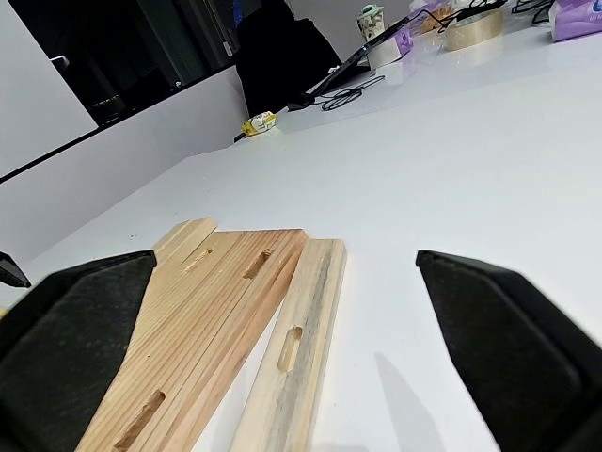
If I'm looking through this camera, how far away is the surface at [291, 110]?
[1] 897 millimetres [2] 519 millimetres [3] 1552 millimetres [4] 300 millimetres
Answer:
1
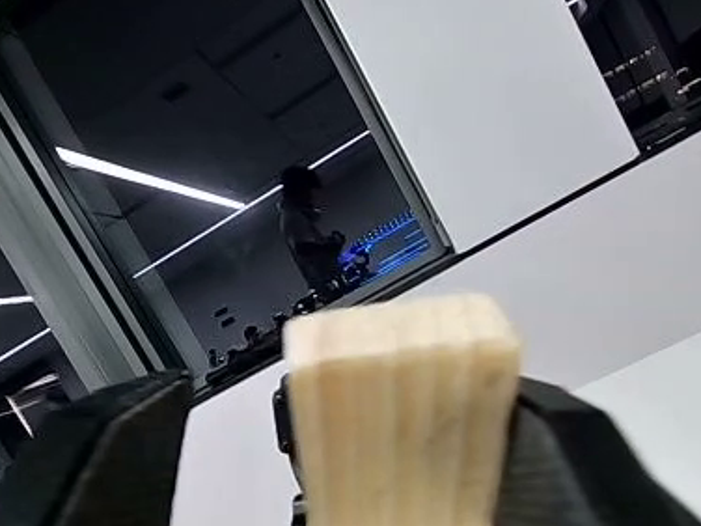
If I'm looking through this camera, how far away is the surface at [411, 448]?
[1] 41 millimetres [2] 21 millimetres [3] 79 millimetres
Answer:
3
